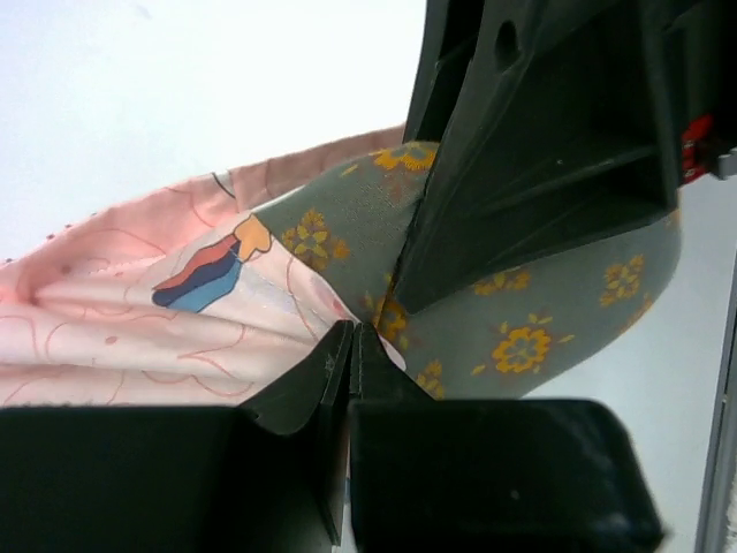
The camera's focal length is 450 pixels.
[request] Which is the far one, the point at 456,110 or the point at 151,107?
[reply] the point at 151,107
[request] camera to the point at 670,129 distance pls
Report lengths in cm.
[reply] Roughly 9.4 centimetres.
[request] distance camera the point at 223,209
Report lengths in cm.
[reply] Maybe 20.0 centimetres.
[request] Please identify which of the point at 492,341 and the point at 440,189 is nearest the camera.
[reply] The point at 440,189 is nearer.
